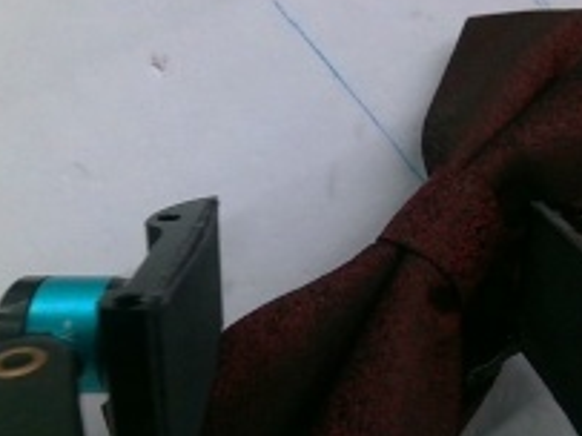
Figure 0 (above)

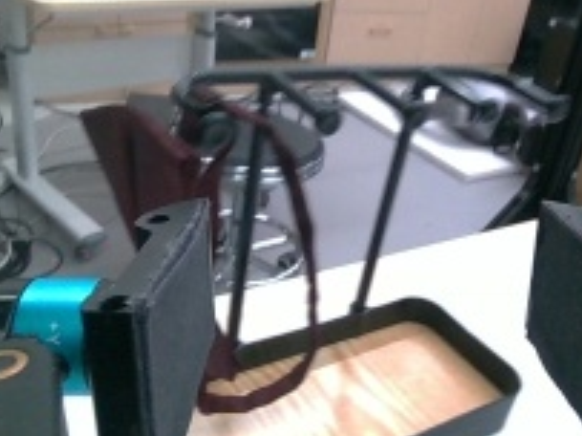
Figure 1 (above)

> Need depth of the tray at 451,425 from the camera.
Depth: 32.5 cm.
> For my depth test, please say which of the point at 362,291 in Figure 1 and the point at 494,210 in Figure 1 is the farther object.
The more distant is the point at 494,210 in Figure 1.
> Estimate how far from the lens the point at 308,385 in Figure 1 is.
About 36.4 cm from the camera.
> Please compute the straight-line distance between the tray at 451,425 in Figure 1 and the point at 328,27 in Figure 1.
approx 281.7 cm
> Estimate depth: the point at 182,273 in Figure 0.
The point at 182,273 in Figure 0 sits about 7.6 cm away.
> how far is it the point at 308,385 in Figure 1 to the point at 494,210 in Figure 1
Roughly 198.5 cm in a straight line.
